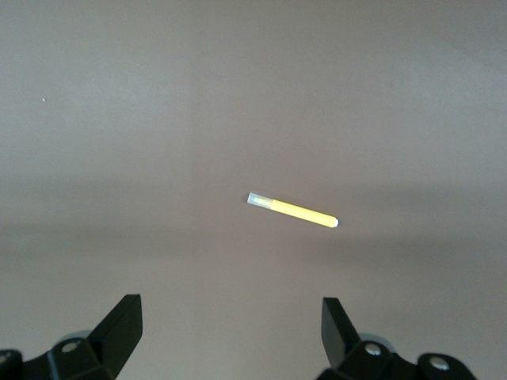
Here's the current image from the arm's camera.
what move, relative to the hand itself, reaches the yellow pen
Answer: right: 0.066 metres, up: 0.000 metres, forward: 0.271 metres
